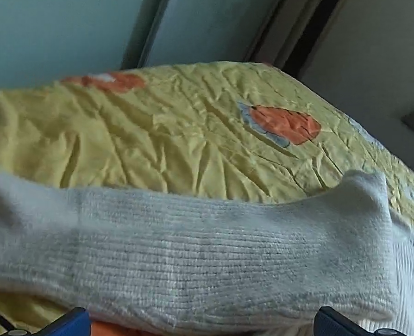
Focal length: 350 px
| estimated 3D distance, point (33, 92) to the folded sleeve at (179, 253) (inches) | 7.9 |
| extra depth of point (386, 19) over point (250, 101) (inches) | 29.9 |
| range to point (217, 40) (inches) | 49.3 |
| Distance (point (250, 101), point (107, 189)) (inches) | 12.7 |
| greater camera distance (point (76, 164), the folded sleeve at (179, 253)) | point (76, 164) |
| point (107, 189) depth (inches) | 8.7 |
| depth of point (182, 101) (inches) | 15.1 |
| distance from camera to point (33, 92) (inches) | 10.8 |
